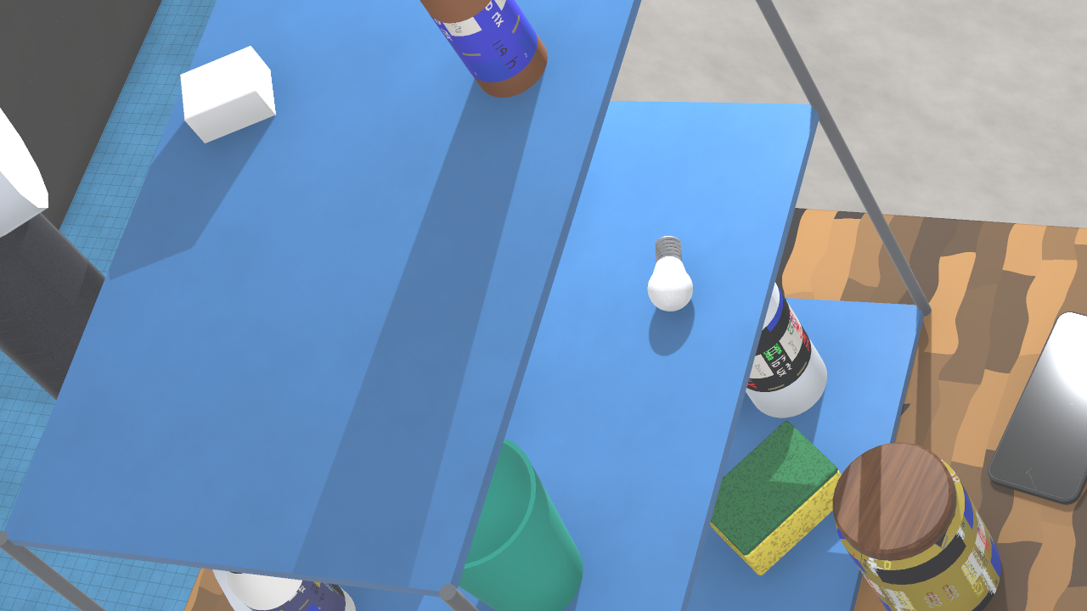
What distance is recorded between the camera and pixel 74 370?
4.620 ft

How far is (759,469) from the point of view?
177.9cm

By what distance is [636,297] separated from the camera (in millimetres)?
1616

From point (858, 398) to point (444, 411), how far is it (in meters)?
0.601

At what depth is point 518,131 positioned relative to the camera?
4.499 ft

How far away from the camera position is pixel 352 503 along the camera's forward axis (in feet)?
4.221

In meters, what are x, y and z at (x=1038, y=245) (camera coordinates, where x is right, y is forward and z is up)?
(0.363, 1.842, 0.044)

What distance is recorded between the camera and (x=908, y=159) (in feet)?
7.646

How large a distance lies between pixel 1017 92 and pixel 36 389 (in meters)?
1.705

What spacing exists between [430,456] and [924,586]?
0.494 metres

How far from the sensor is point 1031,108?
7.181 ft

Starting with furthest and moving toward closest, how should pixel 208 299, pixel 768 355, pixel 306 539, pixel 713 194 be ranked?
pixel 768 355 > pixel 713 194 > pixel 208 299 > pixel 306 539

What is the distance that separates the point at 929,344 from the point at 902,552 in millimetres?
258

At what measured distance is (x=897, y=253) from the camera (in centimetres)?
178.0

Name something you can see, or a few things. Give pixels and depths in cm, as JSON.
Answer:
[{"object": "phone", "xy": [1050, 421], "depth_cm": 175.6}, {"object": "block", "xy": [228, 94], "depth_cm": 143.6}]

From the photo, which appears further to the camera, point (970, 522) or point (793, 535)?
point (793, 535)

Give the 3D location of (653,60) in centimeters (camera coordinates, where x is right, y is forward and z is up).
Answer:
(10.1, 231.6, 22.6)

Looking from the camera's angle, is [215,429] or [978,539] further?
[978,539]
